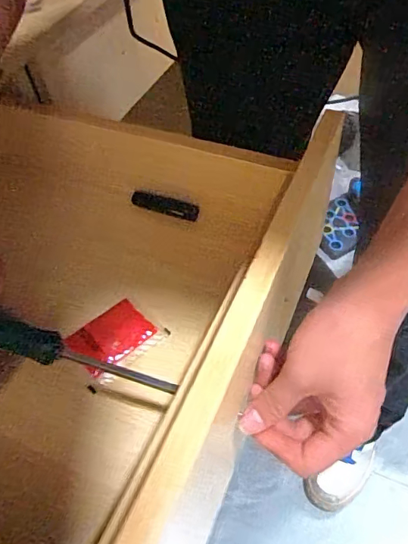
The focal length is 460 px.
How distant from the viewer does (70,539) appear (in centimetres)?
30.6

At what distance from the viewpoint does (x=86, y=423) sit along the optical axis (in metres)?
0.355

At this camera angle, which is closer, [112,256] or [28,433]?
[28,433]

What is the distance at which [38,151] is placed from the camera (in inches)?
16.29

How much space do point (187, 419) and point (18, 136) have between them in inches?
11.44

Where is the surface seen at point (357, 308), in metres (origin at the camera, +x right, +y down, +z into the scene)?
(0.086, 0.020, 0.255)

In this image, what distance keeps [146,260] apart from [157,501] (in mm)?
309

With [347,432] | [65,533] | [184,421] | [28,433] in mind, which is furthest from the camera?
[28,433]

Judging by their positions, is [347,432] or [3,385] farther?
[3,385]

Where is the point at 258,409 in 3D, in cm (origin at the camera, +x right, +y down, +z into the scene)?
(3.4, 8.5, 28.6)

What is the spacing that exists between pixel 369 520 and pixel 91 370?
2.310ft

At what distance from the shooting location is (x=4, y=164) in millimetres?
387

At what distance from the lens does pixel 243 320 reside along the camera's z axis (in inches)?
10.26

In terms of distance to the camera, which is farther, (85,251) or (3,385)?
(85,251)

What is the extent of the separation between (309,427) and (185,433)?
10.4 centimetres

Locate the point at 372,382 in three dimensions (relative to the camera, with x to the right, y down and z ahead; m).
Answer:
(0.095, 0.063, 0.257)

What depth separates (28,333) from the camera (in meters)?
0.369

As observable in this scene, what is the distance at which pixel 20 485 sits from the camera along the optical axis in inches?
12.97

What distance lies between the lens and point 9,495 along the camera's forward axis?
32.6cm

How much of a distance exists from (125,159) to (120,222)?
66 millimetres

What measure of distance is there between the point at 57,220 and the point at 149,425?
206 mm

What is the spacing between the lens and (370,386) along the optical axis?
0.844 ft

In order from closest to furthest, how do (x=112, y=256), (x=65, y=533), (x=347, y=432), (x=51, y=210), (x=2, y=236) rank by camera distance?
(x=347, y=432) → (x=65, y=533) → (x=2, y=236) → (x=51, y=210) → (x=112, y=256)
